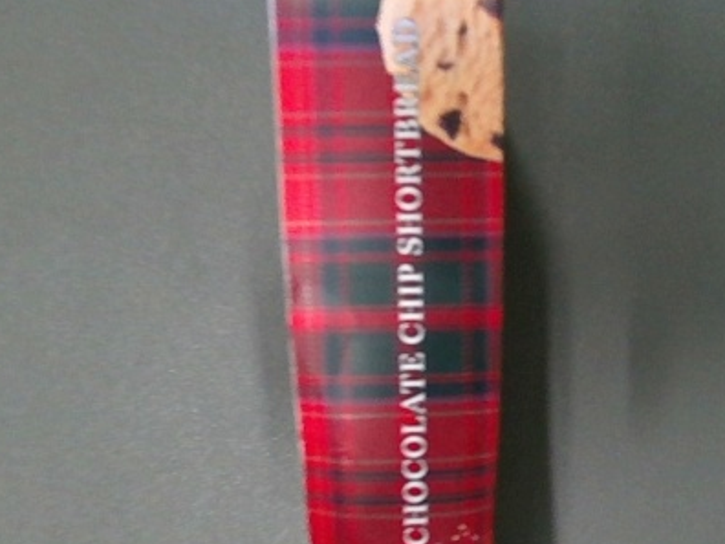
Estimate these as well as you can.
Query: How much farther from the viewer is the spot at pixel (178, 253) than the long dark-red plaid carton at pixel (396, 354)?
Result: 94 mm
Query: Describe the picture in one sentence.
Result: A red plaid package of chocolate chip shortbread, with part of a biscuit pictured on it, is seen against a plain grey surface.
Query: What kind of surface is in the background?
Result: A plain grey surface
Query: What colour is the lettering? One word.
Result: White
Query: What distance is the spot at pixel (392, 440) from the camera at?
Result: 125 mm
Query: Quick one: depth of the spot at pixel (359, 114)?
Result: 123 mm
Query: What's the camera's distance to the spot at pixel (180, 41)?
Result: 214 mm
